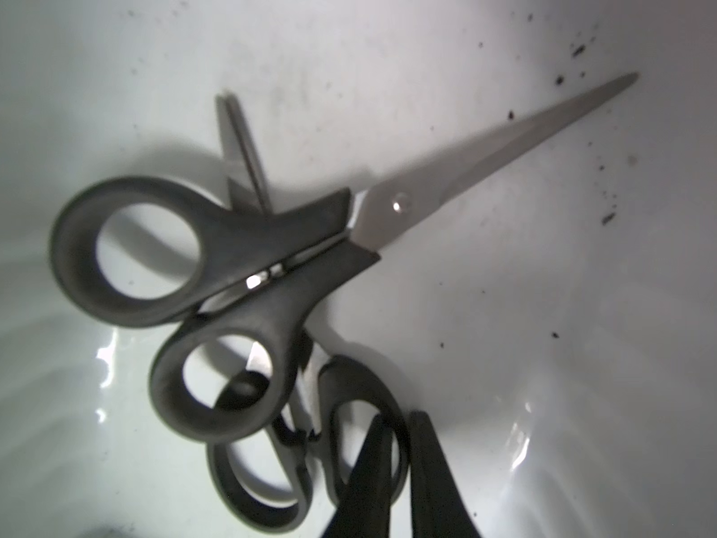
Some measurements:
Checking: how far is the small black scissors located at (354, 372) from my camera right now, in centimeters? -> Around 8.7 cm
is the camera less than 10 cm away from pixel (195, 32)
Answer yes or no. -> Yes
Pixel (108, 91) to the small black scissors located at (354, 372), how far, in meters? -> Around 0.086 m
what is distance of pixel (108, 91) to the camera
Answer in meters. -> Around 0.073 m
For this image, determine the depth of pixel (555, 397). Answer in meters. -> Around 0.089 m
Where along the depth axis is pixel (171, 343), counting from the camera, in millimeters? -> Around 75 mm
